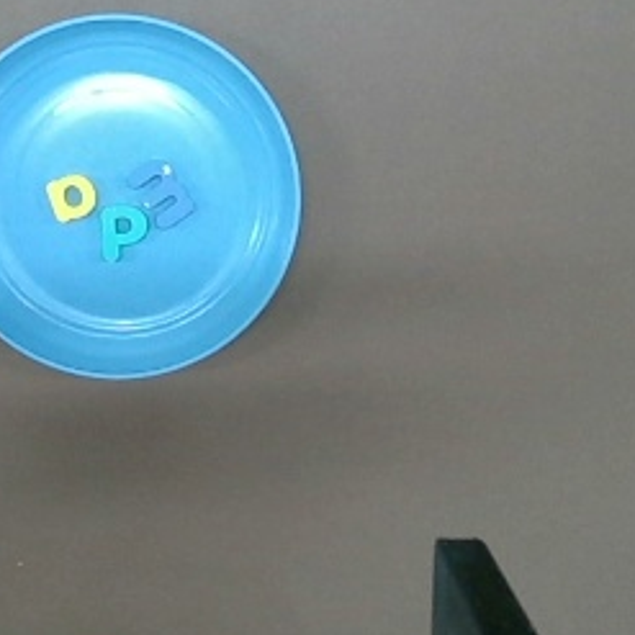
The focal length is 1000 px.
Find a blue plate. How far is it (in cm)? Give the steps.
Position in the image: (114, 160)
Edge pixels: (116, 16), (116, 379)
Apparent span = 379 − 16 = 363 px
Actual span ≈ 19.7 cm
Distance = focal length × actual span / apparent span = 1000 × 19.7 / 363 = 54.3 cm
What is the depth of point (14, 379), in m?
0.571
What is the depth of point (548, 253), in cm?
57.4
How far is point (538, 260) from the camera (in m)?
0.574
